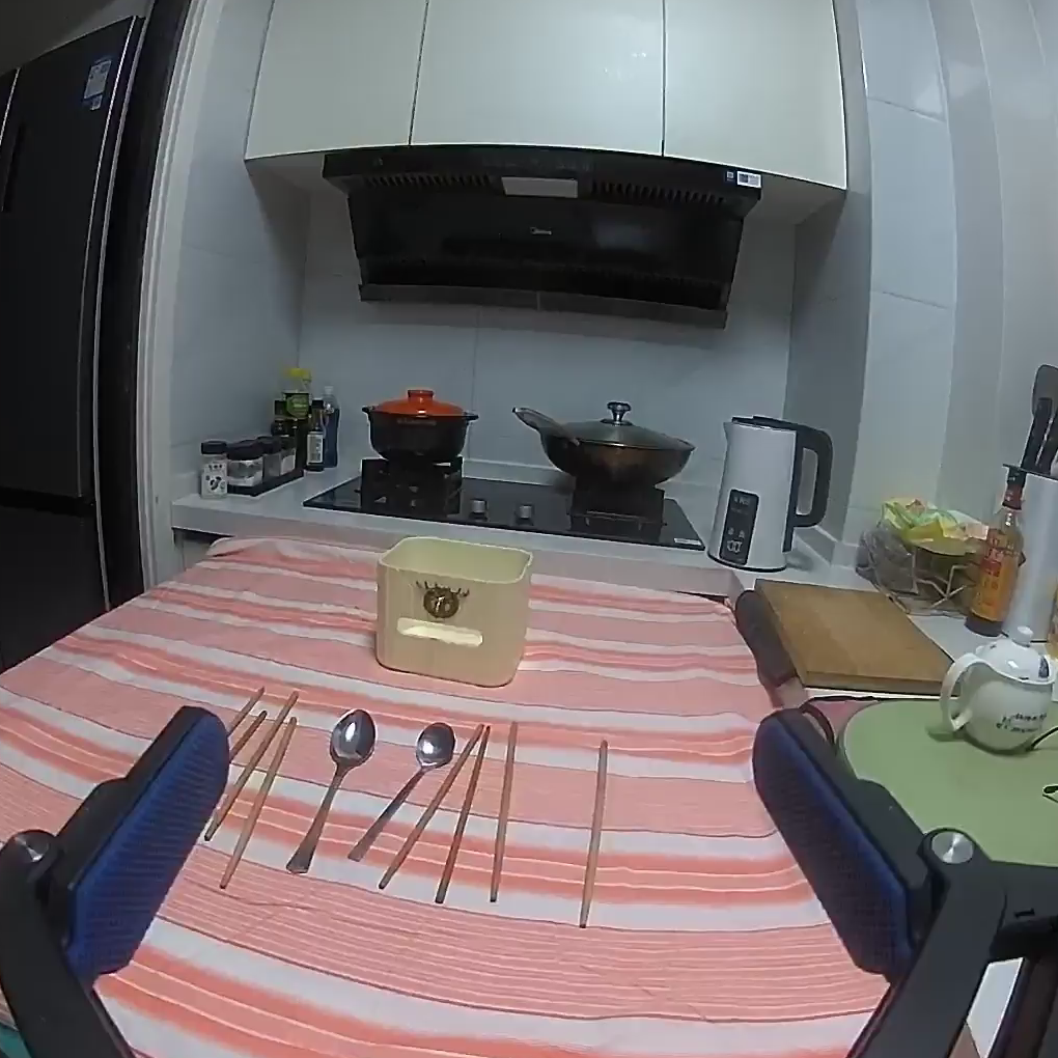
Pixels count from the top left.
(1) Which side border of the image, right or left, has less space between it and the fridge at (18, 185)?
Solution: Left
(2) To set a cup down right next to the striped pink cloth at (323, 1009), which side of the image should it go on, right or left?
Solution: Left
